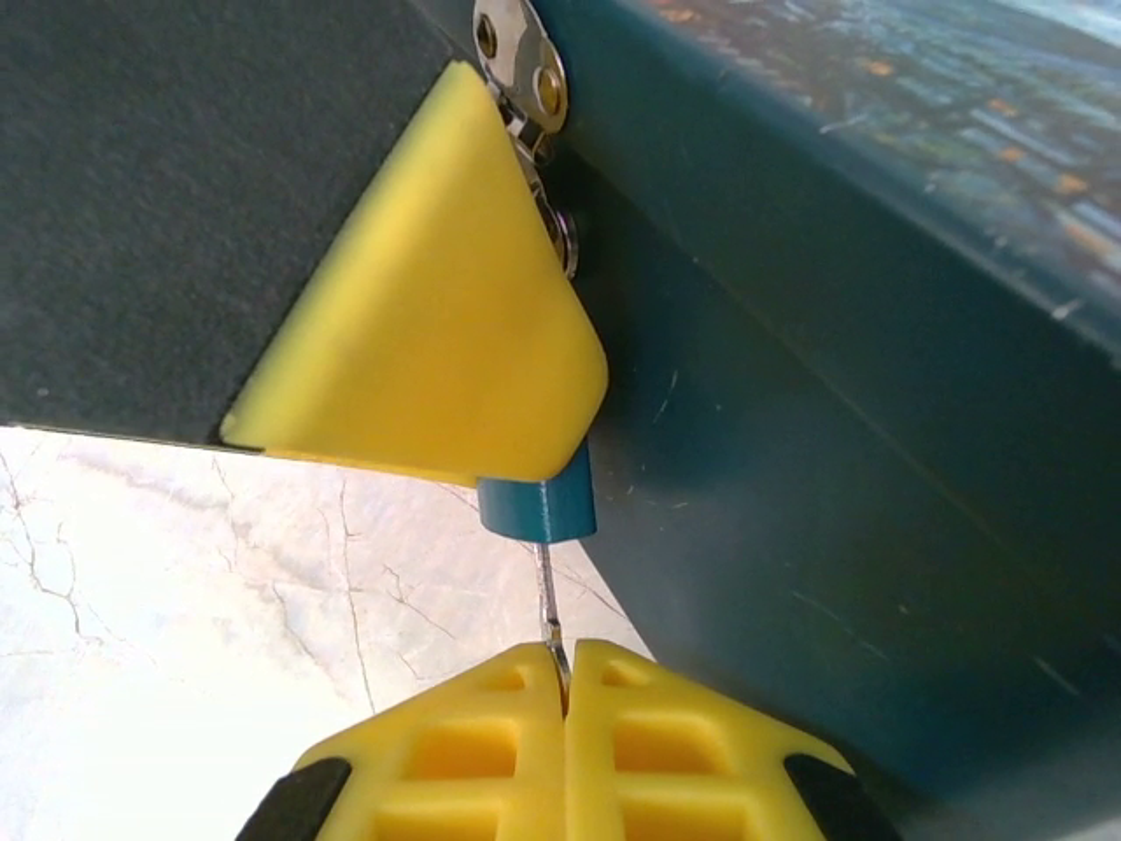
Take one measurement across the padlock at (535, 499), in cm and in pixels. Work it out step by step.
Actual span: about 1.5 cm
Opposite edges: (480, 510), (592, 488)
Apparent span = sqrt((592 - 480)^2 + (510 - 488)^2) = 114 px
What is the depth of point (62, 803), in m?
0.158
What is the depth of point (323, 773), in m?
0.062
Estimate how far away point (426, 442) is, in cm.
5.7
